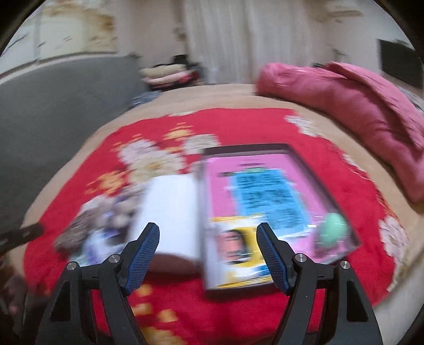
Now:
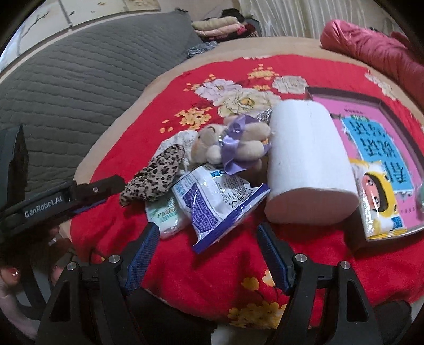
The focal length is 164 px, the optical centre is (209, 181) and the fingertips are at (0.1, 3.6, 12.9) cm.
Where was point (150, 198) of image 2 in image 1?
[71, 248]
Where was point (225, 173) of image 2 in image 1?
[111, 235]
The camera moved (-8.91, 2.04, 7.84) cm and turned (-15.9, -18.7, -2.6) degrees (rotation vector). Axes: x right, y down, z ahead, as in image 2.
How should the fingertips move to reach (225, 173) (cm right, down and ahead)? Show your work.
In image 1: (111, 235)
Lens distortion: too large to triangulate
Estimated depth: about 16.1 cm
Right of the camera = (x - centre x) * depth / focal length = (225 - 209) * 16.1 / 164 = 1.6 cm
Down from the camera = (y - centre y) * depth / focal length = (173 - 181) * 16.1 / 164 = -0.8 cm
From the fingertips = (right, down, depth) - fingertips = (1.6, -0.8, 16.1) - (0.1, 3.6, 12.9) = (1.5, -4.4, 3.2) cm
Would closing now pinch that exact spot? no
